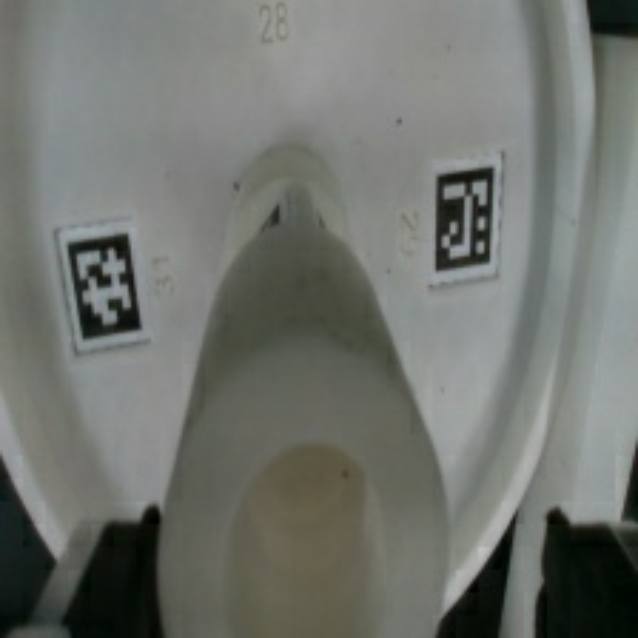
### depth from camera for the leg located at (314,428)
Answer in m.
0.062

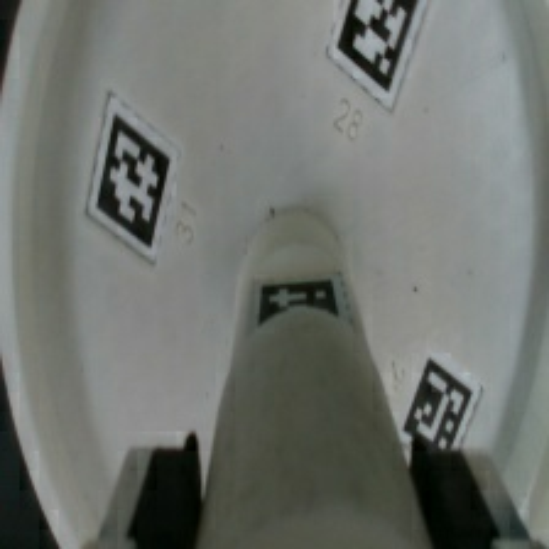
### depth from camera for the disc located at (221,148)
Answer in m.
0.134

